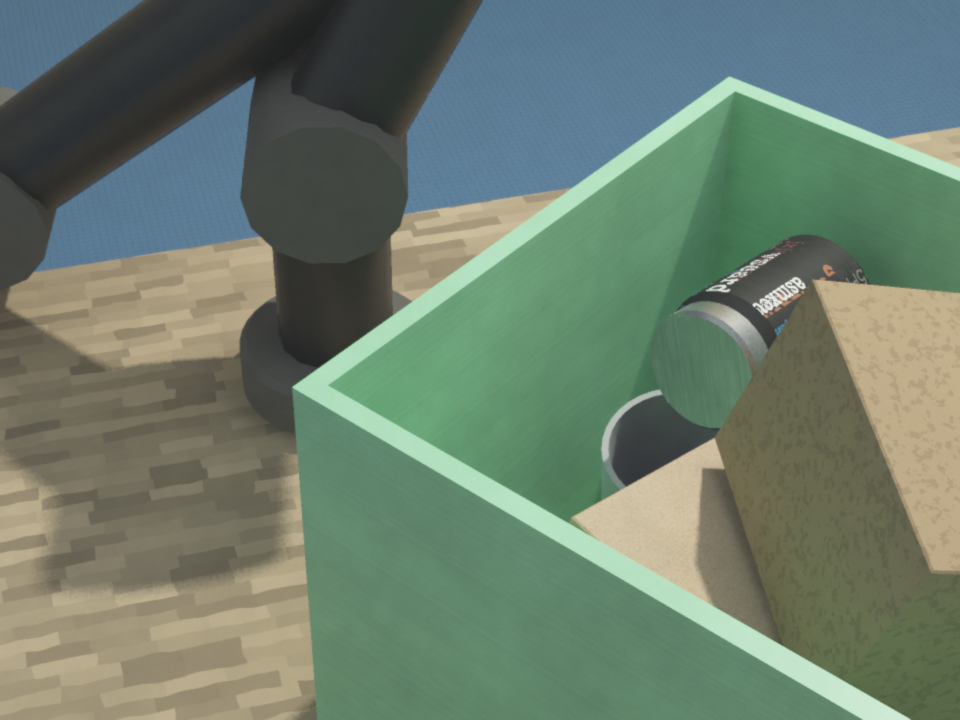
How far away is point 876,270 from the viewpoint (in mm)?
824

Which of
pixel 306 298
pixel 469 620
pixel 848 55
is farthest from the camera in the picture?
pixel 848 55

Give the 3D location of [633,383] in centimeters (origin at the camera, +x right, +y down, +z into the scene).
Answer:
(7.7, 1.2, 87.3)

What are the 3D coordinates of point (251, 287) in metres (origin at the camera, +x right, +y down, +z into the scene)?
(-0.140, -0.044, 1.065)

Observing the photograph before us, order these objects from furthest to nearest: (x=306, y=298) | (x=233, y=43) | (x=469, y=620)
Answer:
(x=306, y=298) > (x=233, y=43) > (x=469, y=620)

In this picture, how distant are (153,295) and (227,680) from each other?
30.9 centimetres

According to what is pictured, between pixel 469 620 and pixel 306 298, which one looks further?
pixel 306 298

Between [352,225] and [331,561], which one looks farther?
[352,225]

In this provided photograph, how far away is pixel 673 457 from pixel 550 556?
0.835ft

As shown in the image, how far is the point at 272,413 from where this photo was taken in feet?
3.137

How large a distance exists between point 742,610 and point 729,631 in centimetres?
9.4

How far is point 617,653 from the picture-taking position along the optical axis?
604mm

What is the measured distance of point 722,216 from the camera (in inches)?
34.25

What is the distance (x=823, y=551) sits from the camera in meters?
0.621

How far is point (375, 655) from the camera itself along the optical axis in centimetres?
71.6

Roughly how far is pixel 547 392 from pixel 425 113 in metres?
1.661

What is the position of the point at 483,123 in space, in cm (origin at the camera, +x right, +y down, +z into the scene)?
(0.5, -32.7, 240.3)

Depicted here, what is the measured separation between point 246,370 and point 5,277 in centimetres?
15.2

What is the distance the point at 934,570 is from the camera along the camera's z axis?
1.832 ft

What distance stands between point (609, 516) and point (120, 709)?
0.279m

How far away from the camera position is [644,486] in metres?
0.692

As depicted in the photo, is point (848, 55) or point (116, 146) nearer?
point (116, 146)

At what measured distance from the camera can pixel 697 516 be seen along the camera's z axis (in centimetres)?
68.7
